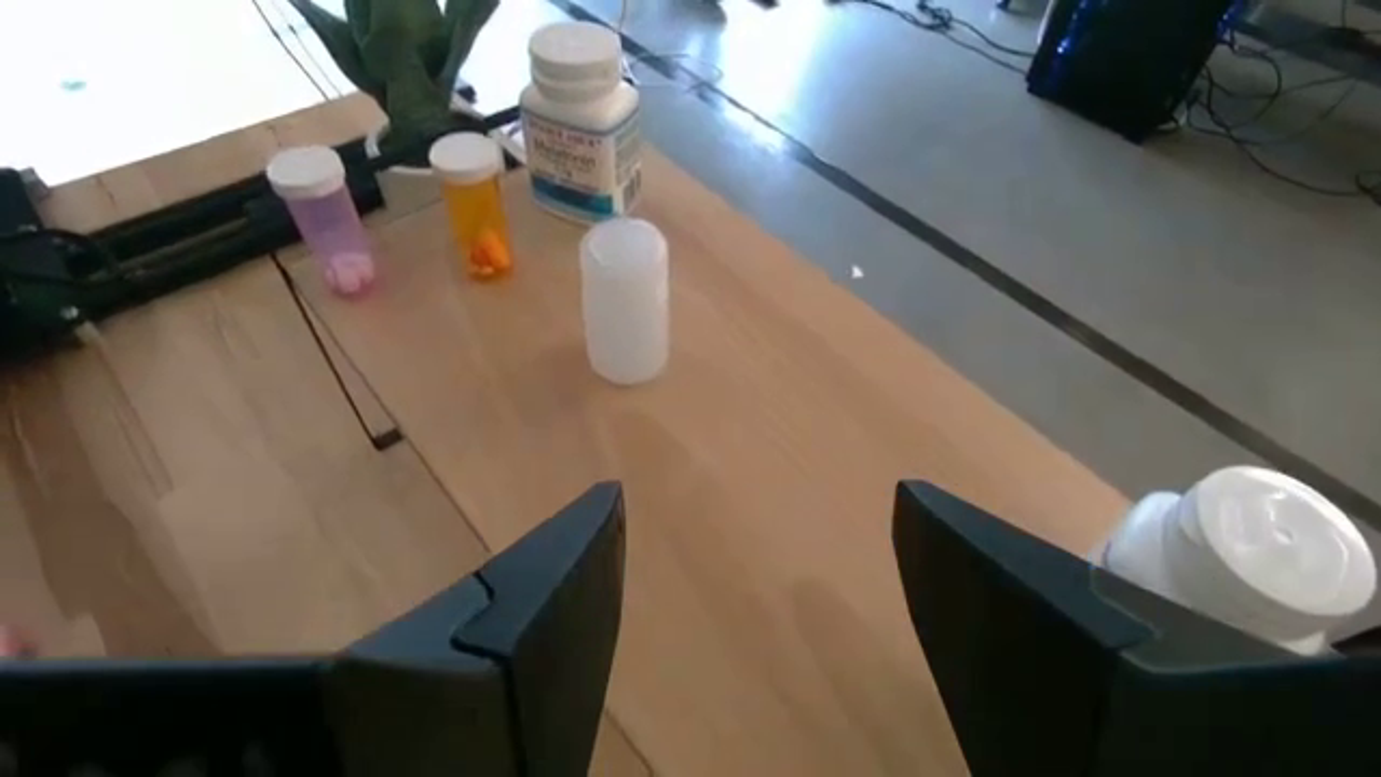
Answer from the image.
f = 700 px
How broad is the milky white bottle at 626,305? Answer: 33 millimeters
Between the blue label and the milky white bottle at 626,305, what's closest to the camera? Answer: The milky white bottle
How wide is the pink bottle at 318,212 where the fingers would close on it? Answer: 23 millimeters
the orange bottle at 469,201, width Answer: 24 millimeters
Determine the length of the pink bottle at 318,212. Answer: 62 millimeters
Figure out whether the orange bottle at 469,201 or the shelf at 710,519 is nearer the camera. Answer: The shelf
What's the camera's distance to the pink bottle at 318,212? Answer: 275 millimeters
